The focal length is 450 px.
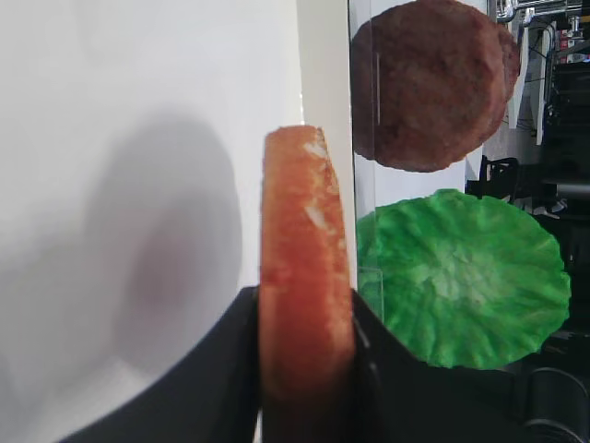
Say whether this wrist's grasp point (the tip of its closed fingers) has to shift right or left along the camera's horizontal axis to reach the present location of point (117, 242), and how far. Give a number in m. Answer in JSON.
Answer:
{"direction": "left", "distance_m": 0.058}

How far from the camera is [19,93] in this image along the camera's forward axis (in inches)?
4.59

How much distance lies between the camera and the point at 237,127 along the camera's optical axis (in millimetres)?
189

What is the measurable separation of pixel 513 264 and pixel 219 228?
0.542 ft

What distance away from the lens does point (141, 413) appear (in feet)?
0.211

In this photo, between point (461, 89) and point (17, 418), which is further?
point (461, 89)

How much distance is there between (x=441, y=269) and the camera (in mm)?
268

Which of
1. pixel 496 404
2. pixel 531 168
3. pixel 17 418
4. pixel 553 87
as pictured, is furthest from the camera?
pixel 531 168

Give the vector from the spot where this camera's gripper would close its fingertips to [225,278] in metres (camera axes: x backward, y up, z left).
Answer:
(-0.070, -0.005, 0.031)

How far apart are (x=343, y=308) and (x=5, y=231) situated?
0.090m

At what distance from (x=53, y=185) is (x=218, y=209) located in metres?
0.069

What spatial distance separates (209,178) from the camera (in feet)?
0.585

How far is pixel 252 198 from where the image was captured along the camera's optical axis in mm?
202

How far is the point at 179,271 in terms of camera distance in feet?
0.554

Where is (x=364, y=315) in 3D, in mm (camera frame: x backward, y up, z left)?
(-99, -25, -15)

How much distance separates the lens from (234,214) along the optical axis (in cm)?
19.3

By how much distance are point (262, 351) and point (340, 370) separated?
0.047 ft

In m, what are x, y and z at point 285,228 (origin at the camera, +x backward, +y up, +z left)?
(-0.085, -0.005, 0.002)

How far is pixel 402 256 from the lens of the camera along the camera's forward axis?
0.274 metres

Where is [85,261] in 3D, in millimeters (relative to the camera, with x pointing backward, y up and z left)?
(-136, -18, 63)

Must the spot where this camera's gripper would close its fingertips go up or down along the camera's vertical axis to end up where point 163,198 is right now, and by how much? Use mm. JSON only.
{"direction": "up", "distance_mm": 29}

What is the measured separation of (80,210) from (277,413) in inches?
3.45

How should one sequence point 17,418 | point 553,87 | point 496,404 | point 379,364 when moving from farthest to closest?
point 553,87
point 496,404
point 17,418
point 379,364

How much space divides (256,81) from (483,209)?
0.143 m

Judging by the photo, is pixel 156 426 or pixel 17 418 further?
pixel 17 418

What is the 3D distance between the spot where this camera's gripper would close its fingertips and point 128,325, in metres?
0.066

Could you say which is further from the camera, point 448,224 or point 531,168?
point 531,168
